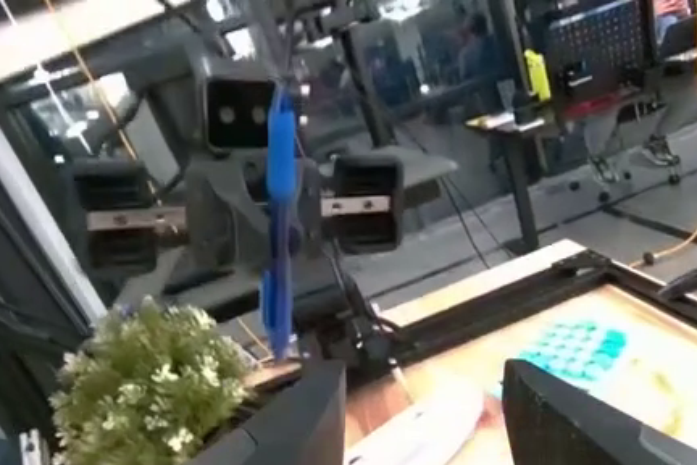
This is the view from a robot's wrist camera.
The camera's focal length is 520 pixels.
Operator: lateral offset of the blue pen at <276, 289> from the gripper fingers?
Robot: 0.062 m left.
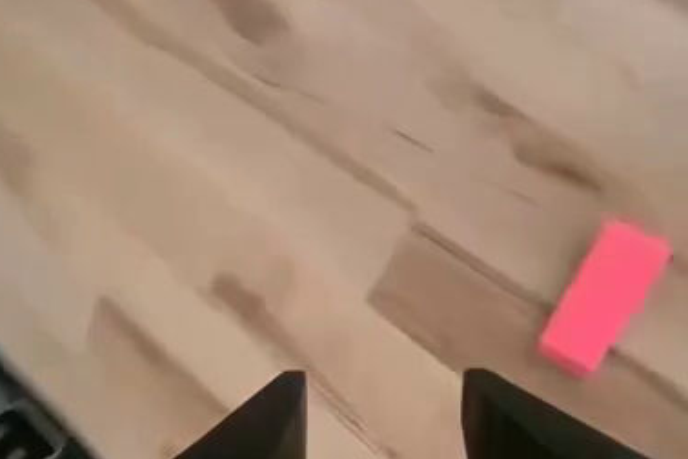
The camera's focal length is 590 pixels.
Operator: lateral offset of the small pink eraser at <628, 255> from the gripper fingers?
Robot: 0.078 m right.
